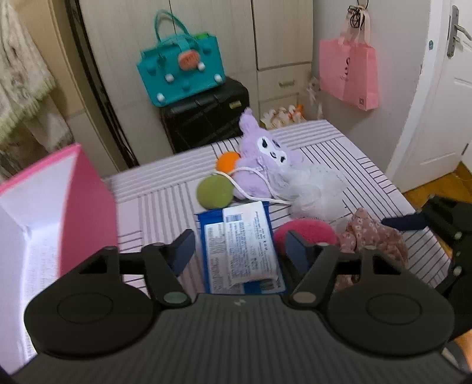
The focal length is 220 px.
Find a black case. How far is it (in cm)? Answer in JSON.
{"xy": [206, 115], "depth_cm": 77.6}
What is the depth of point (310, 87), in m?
1.039
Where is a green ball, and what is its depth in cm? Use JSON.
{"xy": [215, 190], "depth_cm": 23.9}
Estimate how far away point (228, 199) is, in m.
0.242
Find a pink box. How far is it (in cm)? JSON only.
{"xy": [85, 201], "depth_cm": 17.4}
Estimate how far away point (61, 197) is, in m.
0.231
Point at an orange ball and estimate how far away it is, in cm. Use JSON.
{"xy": [227, 161], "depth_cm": 26.6}
